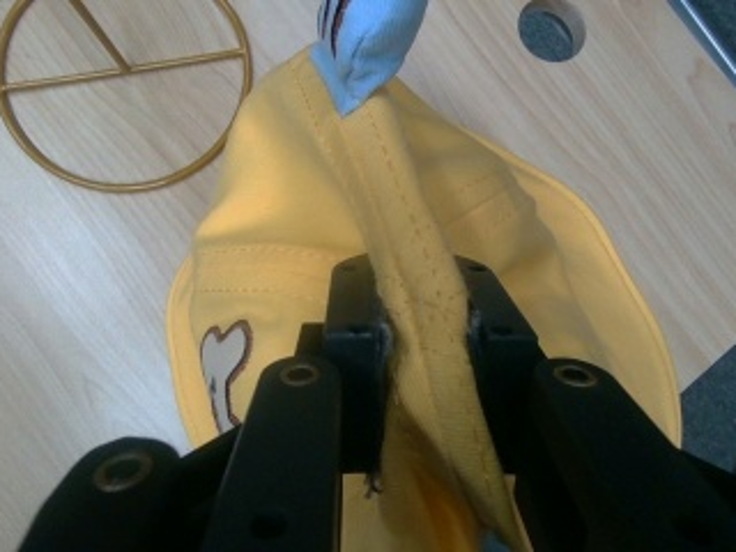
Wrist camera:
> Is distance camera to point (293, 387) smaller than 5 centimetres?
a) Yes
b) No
b
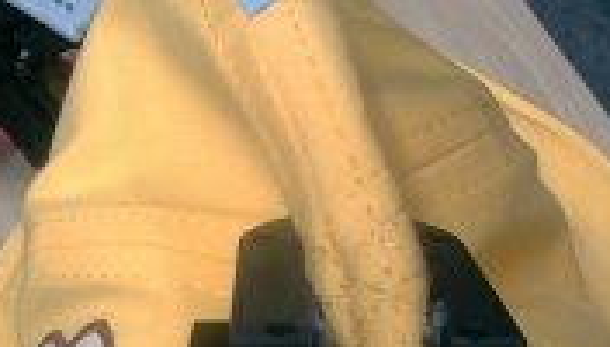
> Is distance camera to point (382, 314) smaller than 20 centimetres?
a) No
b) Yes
b
